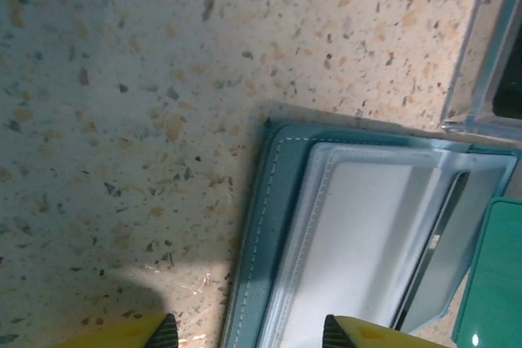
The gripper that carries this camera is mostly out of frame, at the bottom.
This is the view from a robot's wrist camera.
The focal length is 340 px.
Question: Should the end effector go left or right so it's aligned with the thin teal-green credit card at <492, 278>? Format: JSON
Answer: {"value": "right"}

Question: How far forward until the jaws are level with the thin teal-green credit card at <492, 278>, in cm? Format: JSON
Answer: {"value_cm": 6.8}

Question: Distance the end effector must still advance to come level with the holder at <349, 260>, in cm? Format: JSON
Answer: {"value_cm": 2.5}

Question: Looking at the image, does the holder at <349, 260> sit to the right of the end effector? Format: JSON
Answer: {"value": true}

